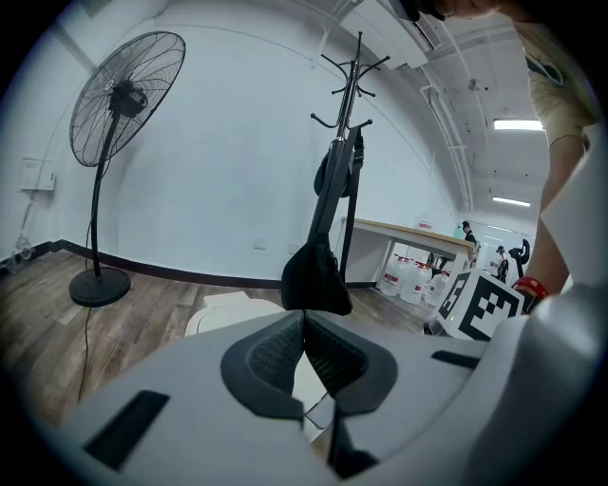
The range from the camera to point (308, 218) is one hundred twenty-two centimetres.
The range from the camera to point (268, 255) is one hundred fourteen centimetres.
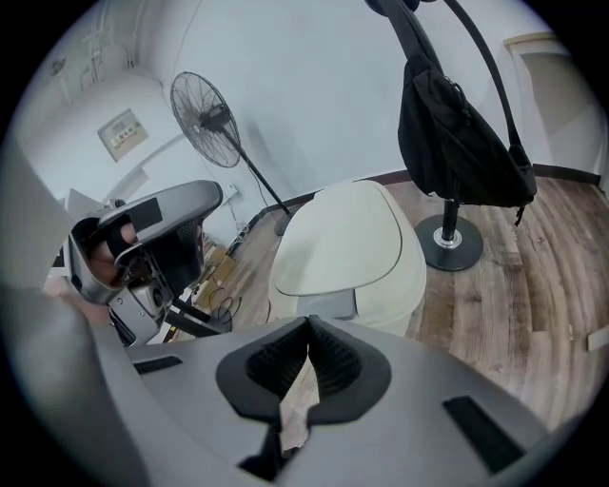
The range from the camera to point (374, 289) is thirteen centimetres.
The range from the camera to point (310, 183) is one hundred thirty centimetres.
